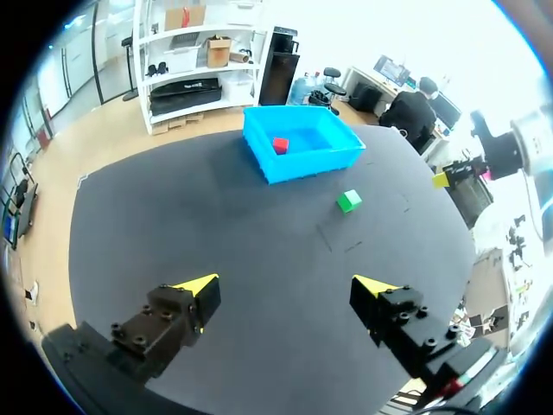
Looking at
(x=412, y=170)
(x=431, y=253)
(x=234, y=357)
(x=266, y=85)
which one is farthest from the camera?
(x=266, y=85)

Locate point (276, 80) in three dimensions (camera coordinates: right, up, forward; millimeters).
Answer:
(-93, 1394, 1575)

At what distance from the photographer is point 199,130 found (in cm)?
139.4

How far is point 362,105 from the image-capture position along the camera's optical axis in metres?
2.295

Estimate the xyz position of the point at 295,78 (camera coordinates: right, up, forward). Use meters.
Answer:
(0.133, 1.591, 1.745)

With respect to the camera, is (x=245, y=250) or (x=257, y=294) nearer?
(x=257, y=294)

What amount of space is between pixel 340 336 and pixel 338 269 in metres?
0.110

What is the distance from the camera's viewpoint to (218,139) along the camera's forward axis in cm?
36.7

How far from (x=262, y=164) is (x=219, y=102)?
159.8cm

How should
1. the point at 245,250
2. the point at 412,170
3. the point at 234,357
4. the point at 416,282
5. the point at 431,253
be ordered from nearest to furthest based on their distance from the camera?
the point at 234,357 < the point at 245,250 < the point at 416,282 < the point at 431,253 < the point at 412,170

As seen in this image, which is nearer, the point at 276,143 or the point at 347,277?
the point at 347,277

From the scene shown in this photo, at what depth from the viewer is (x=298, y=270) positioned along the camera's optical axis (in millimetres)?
260

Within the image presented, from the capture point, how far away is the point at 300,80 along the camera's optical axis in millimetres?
1709

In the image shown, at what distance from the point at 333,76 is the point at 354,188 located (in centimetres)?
222.9

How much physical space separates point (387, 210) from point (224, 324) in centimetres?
39.0

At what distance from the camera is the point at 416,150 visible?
5.006 feet

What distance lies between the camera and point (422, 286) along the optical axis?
0.286m

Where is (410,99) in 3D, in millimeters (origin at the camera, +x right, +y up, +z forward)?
(1141, 1012, 1114)

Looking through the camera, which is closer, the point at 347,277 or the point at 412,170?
the point at 347,277

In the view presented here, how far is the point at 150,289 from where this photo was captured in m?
0.190

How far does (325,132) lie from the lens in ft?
1.450

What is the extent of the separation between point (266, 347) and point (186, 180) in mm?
303

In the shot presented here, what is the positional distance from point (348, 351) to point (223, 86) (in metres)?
1.989
